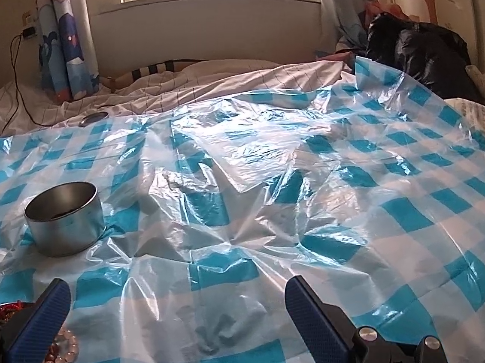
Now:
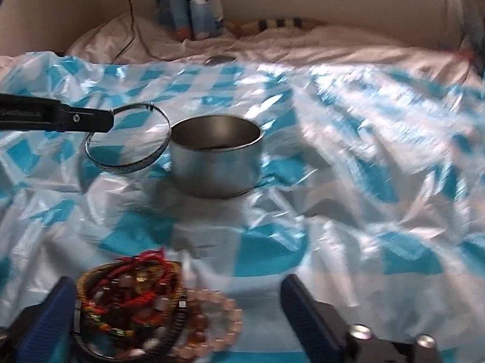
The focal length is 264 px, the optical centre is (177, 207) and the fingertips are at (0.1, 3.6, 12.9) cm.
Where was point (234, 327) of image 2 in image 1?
[72, 349]
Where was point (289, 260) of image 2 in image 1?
[114, 293]
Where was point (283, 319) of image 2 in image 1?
[105, 338]
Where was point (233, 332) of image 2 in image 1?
[71, 353]
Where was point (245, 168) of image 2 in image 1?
[86, 226]
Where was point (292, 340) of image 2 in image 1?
[111, 351]
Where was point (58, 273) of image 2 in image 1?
out of view
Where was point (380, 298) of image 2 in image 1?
[188, 311]
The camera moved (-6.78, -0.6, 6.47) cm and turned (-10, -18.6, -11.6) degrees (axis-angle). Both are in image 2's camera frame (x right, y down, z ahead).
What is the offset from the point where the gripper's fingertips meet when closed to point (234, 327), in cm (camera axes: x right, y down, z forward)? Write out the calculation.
In image 1: (72, 349)
Lens distortion: too large to triangulate
Depth ≈ 13.6 cm
Right of the camera ≈ 3.2 cm
Down from the camera ≈ 6.8 cm
From the fingertips = (right, down, depth) - fingertips = (3.2, 6.8, 13.6) - (0.1, 3.6, 12.9) = (3.1, 3.2, 0.7) cm
Would the fingertips close on that exact spot? no
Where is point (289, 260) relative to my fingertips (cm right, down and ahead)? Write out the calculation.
In image 1: (114, 293)
Lens distortion: too large to triangulate
Depth ≈ 16.2 cm
Right of the camera ≈ 7.4 cm
Down from the camera ≈ 3.5 cm
From the fingertips = (right, down, depth) - fingertips = (7.4, 3.5, 16.2) - (0.1, 3.6, 12.9) = (7.3, -0.1, 3.3) cm
Would the fingertips close on that exact spot? no
